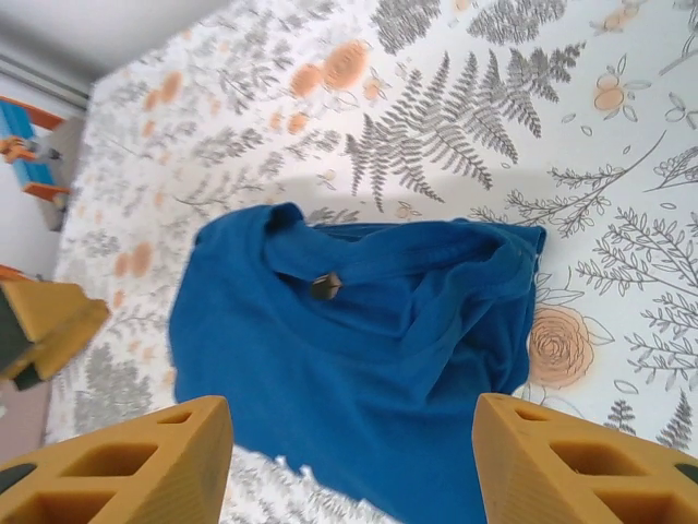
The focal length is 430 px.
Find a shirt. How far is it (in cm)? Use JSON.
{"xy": [360, 361], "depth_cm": 20.4}
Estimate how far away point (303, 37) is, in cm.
36.9
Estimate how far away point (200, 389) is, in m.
0.28
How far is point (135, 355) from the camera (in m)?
0.43
